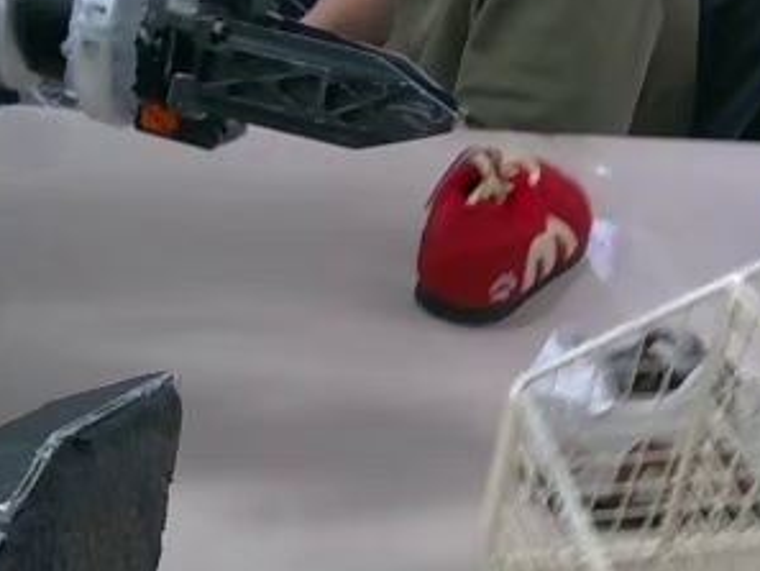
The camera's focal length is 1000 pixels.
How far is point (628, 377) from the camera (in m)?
0.376
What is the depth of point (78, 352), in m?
0.435
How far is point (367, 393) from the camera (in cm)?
44.0
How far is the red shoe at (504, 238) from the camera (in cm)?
52.7
